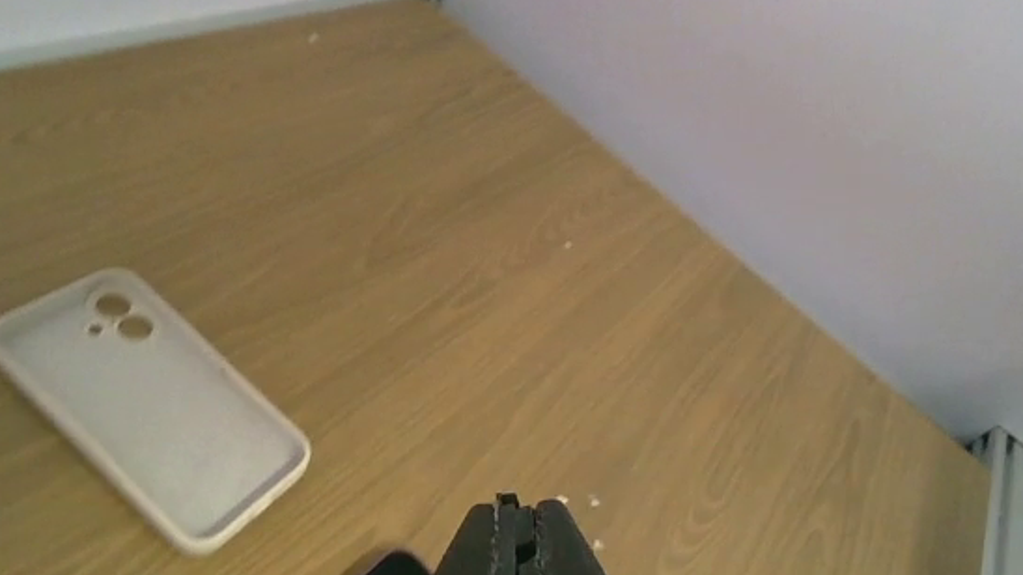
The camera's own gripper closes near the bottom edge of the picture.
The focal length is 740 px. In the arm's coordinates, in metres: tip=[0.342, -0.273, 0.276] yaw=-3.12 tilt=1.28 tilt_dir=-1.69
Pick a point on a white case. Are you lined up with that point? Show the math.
White case: pixel (133, 385)
Where the gripper would land, going straight down: (520, 548)
Error right in the image ≈ -0.093 m
Error up in the image ≈ 0.179 m
Image right, in the arm's axes = (cos(yaw), sin(yaw)) = (cos(-3.12), sin(-3.12)) = (-1.000, -0.022)
Image up, in the arm's axes = (-sin(yaw), cos(yaw)) = (0.022, -1.000)
Move = error right · image right + error up · image up = -0.093 · (-1.000, -0.022) + 0.179 · (0.022, -1.000) = (0.097, -0.177) m
New position = tip + move = (0.342, -0.273) + (0.097, -0.177) = (0.439, -0.450) m
Distance to move = √(0.097² + (-0.177)²) = 0.202 m
Lined up (within 0.02 m)? 0.202 ≥ 0.02, so no
